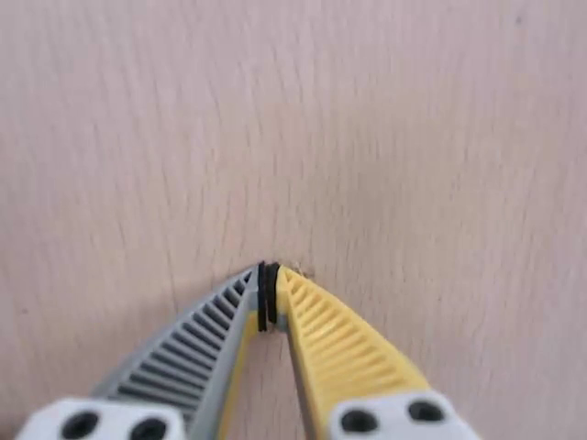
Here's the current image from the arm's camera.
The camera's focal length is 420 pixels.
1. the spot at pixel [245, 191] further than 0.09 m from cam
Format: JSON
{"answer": true}
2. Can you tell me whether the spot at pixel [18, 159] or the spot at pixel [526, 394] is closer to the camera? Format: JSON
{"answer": "spot at pixel [18, 159]"}
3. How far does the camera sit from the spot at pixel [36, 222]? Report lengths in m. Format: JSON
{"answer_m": 0.111}
